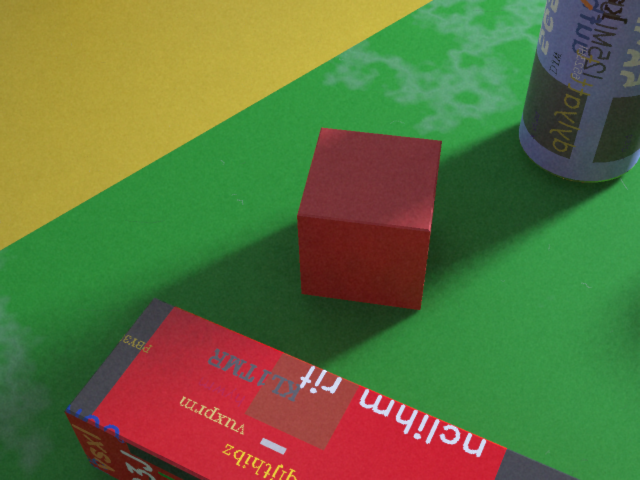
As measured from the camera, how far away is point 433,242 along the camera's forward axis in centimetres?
34.1

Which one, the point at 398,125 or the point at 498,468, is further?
the point at 398,125

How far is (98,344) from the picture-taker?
0.31m

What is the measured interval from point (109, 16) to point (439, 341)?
159.6cm

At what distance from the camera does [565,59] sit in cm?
32.0

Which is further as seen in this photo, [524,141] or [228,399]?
[524,141]

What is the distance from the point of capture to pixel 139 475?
0.26 m

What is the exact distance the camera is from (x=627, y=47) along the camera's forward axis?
0.30 metres

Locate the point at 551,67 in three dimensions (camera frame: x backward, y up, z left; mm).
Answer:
(-329, 68, -91)

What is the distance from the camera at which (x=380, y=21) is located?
171.6 cm

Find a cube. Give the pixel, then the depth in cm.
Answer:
[368,217], 28.9 cm

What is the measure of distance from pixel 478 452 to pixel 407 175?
0.345 feet

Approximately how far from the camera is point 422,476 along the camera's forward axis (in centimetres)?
23.5

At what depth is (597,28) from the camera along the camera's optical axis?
30.2cm

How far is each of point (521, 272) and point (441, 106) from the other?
10.3 centimetres

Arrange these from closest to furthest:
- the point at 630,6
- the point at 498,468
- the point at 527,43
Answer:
the point at 498,468 → the point at 630,6 → the point at 527,43

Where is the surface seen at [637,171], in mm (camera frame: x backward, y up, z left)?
(-366, 30, -139)

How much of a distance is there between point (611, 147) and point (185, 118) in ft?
4.12
